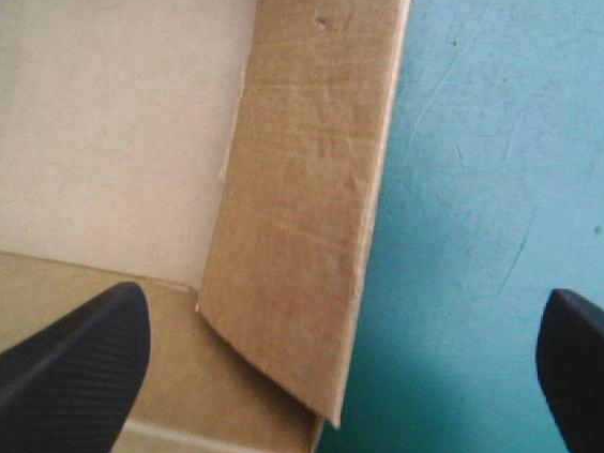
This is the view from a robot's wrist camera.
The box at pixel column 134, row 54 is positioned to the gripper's left.
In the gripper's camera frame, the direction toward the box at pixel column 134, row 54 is up.
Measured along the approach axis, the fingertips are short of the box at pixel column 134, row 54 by 17.9cm.
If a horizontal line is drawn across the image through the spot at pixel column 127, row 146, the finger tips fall below it.
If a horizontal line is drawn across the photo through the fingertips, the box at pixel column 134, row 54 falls above it.
